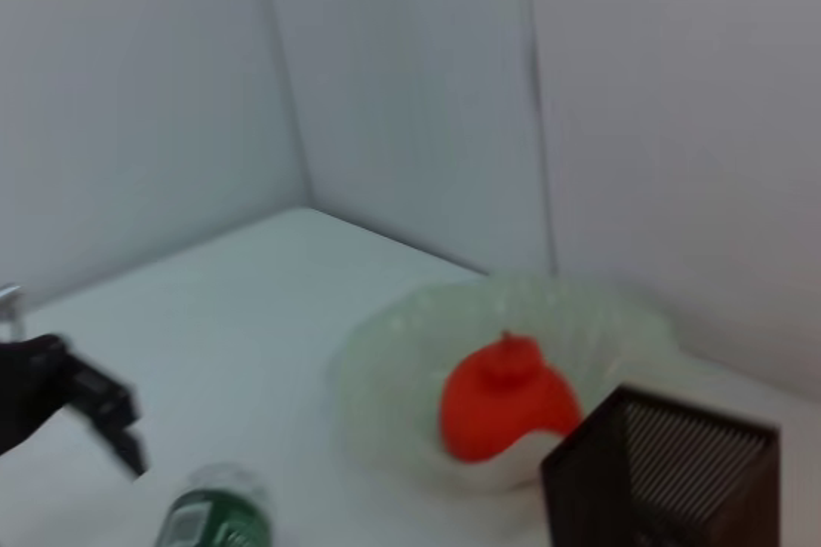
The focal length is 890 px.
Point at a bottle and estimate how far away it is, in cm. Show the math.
Position in the image: (214, 546)
Edge pixels: (162, 529), (270, 529)
Size in the image = 270 - 162 = 108 px
True size ≈ 5.5 cm
Depth = focal length * true size / size in the image = 890 * 5.5 / 108 = 45.3 cm
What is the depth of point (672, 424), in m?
0.401
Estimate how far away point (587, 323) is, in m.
0.606
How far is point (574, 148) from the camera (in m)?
0.648
